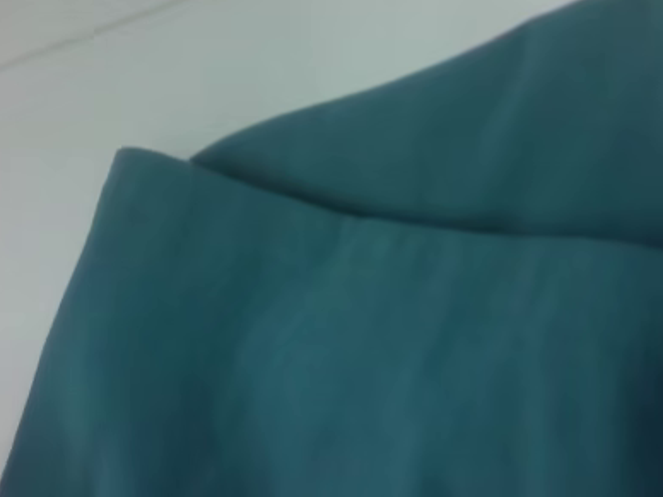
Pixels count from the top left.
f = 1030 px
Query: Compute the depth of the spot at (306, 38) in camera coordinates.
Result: Roughly 39 centimeters.
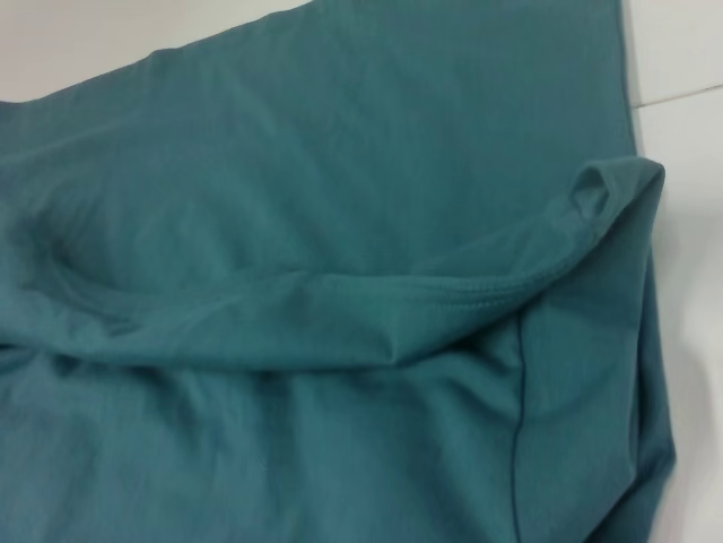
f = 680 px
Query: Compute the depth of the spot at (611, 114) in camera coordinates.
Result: Roughly 32 centimeters.
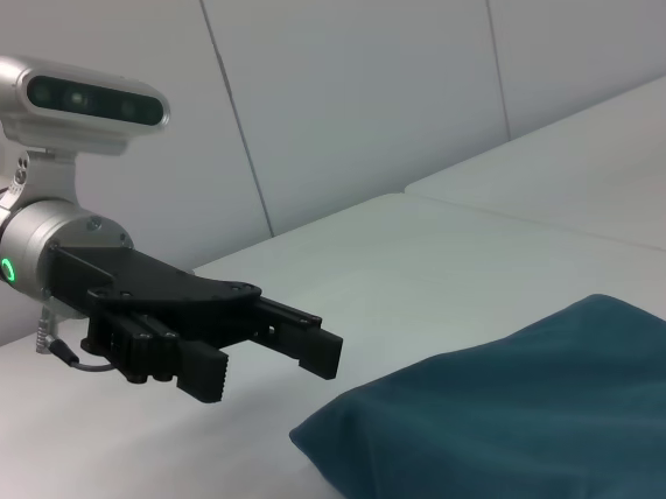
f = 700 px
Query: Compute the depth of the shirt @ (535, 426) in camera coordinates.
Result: Roughly 40 centimeters.
